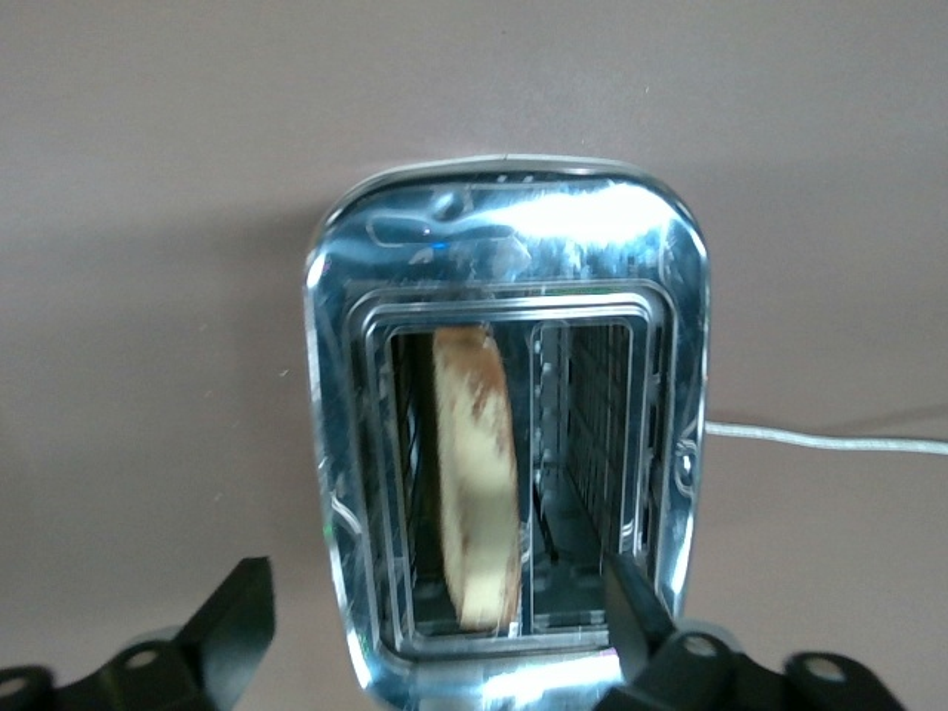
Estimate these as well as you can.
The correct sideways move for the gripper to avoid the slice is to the left.
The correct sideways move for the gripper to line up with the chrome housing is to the right.
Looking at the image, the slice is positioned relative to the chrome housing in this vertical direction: down.
